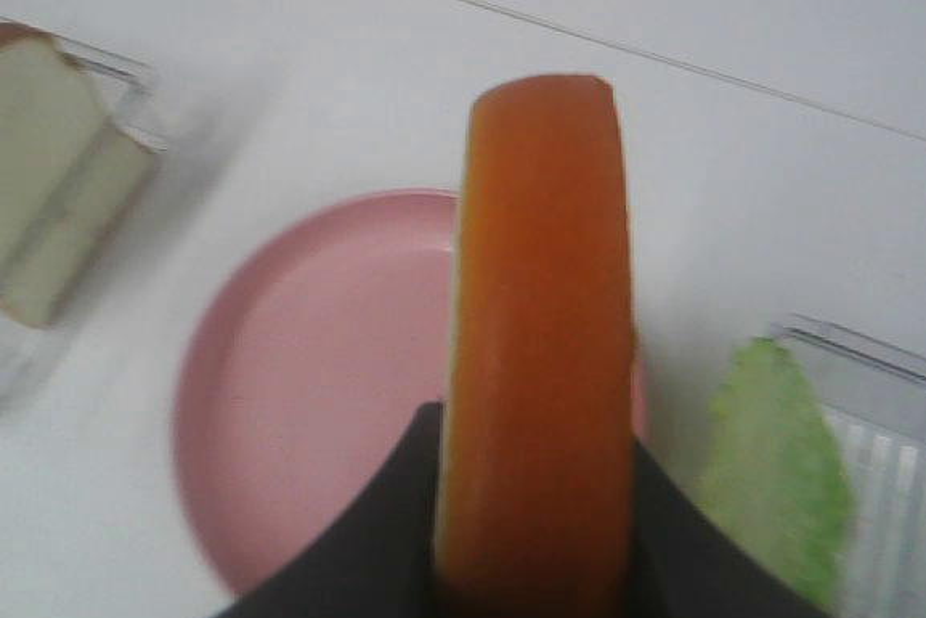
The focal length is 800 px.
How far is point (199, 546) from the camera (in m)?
0.32
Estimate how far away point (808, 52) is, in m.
0.45
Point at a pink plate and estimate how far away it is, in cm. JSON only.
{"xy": [318, 350], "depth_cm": 37.7}
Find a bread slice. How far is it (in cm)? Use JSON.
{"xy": [533, 511], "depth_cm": 7.6}
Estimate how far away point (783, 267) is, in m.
0.39
